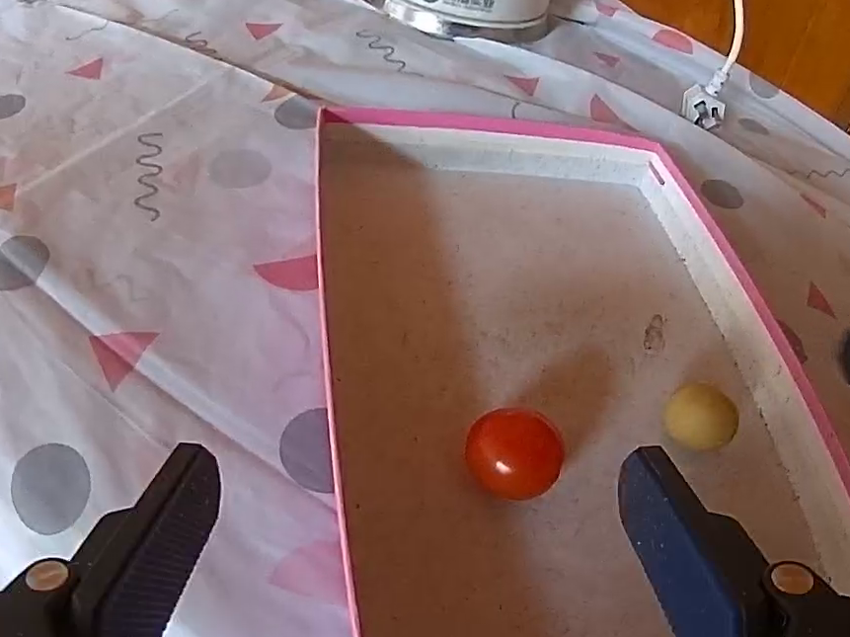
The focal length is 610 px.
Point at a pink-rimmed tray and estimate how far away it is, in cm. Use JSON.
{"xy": [497, 263], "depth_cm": 25.7}
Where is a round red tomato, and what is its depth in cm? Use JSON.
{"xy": [512, 445], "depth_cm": 17.2}
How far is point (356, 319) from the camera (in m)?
0.22
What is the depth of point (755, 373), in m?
0.23
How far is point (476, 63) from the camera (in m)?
0.39
